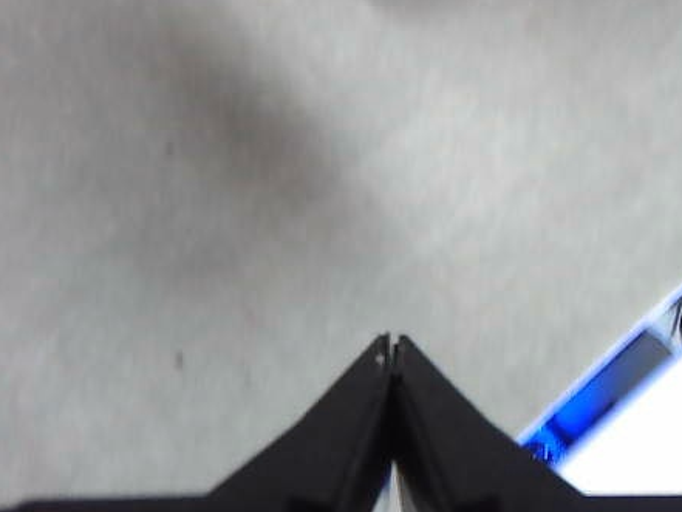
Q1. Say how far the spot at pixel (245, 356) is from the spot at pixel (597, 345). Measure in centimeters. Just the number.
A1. 19.8

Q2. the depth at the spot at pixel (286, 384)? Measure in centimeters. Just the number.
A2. 39.6

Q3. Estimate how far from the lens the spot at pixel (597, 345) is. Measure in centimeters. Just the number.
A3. 39.2

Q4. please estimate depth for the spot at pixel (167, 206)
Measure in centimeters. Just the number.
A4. 41.7

